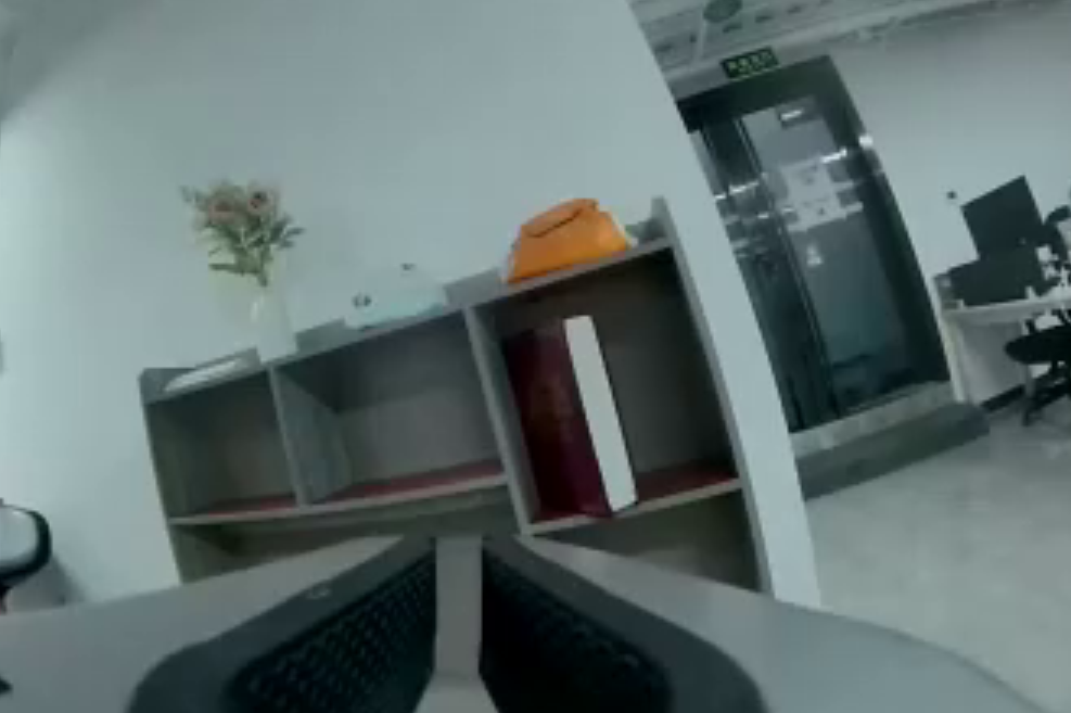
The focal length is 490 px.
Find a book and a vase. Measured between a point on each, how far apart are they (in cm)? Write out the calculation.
Book: at (574, 434), depth ~ 52.9 cm
Vase: at (268, 317), depth ~ 74.8 cm
Gap across the image ~ 45.4 cm
Depth gap = 74.8 - 52.9 = 21.9 cm
Total distance = sqrt(gap across the image**2 + depth gap**2) = sqrt(45.4**2 + 21.9**2) = 50.4 cm
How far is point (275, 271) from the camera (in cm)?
79.5
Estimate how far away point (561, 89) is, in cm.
73.1
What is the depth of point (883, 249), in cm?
283.3
